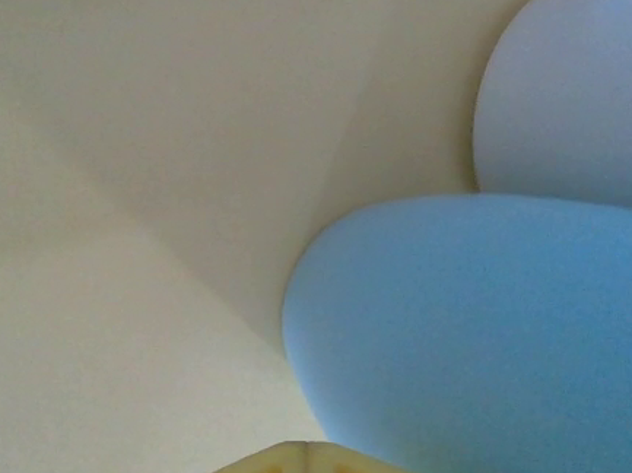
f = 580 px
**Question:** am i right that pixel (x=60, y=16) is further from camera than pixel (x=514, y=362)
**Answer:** Yep

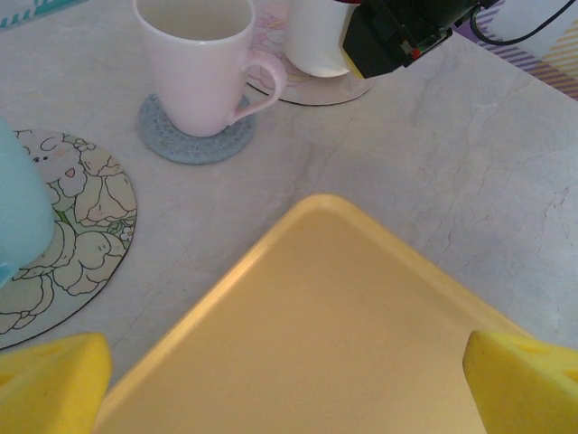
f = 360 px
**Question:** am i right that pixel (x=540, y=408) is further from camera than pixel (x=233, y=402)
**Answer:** Nope

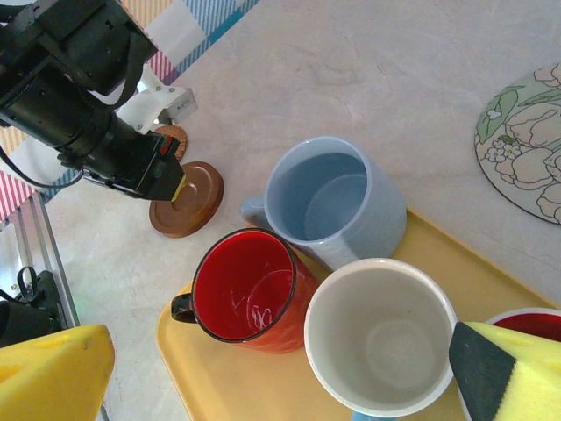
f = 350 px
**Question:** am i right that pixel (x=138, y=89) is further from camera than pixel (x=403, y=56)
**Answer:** Nope

